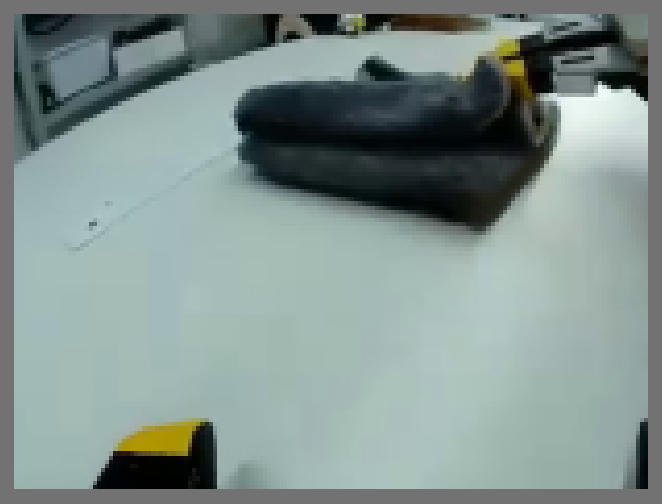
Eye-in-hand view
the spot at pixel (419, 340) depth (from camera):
17.4 centimeters
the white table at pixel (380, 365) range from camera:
16.7 centimeters
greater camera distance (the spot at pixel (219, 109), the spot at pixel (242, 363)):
The spot at pixel (219, 109)
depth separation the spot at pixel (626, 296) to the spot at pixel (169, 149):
27.6 centimeters
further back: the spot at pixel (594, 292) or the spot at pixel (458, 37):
The spot at pixel (458, 37)
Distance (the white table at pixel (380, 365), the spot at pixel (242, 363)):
6.5 centimeters
